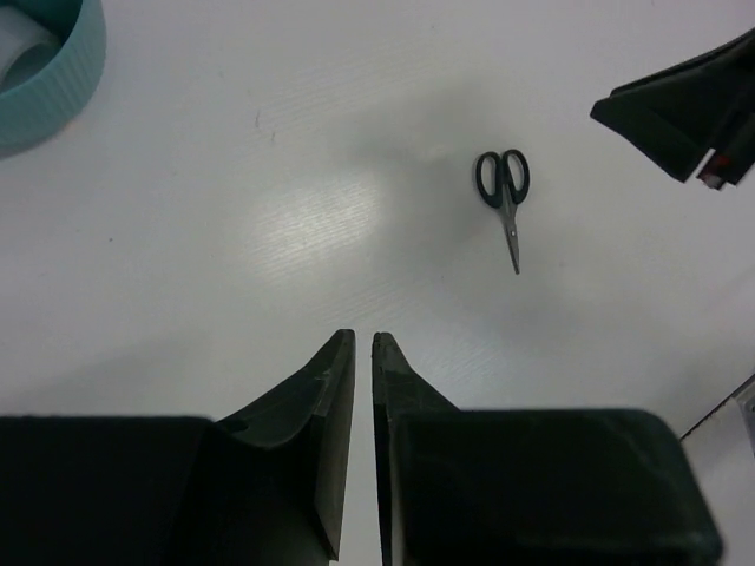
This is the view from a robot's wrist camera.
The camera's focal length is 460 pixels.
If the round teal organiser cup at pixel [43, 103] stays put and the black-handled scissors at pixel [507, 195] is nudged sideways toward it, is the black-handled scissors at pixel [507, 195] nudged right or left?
left

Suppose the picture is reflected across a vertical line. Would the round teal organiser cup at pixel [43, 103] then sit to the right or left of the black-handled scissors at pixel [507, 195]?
right

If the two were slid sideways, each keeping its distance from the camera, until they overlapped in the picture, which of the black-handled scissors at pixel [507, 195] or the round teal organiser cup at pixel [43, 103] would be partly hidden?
the black-handled scissors

